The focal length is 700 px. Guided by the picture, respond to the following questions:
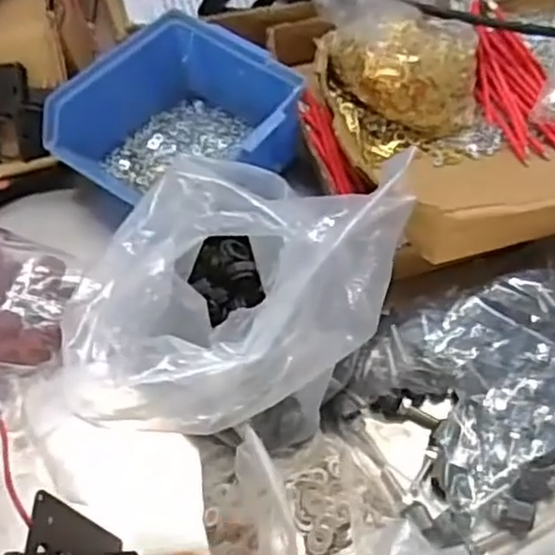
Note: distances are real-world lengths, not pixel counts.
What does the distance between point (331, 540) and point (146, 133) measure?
327 mm

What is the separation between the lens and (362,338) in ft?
1.19

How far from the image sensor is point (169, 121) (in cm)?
54.4

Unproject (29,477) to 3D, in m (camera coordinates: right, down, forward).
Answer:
(-0.137, 0.113, 0.392)

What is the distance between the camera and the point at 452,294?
0.43 metres

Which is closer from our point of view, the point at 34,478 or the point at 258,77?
the point at 34,478

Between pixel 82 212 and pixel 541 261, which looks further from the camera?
pixel 82 212

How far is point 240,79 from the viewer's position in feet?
1.68

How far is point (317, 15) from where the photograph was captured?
54.5 centimetres

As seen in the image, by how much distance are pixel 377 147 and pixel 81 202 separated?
0.695 feet

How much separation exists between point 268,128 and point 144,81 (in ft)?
0.41

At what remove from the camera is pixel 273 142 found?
48.8 cm

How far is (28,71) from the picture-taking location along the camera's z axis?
0.52 meters

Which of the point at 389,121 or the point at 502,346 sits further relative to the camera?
the point at 389,121

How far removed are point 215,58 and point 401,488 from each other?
12.71 inches

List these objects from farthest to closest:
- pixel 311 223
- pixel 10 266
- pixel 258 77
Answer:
1. pixel 258 77
2. pixel 10 266
3. pixel 311 223

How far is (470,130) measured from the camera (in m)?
0.51

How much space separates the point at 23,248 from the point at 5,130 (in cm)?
12.2

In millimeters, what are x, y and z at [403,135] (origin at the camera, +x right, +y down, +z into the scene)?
(92, -100, 514)

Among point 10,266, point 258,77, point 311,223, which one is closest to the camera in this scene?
point 311,223

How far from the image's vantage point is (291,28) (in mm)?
546

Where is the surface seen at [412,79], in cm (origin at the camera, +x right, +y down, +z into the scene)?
(9.4, -13.3, 49.0)

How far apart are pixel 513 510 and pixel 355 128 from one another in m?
0.29
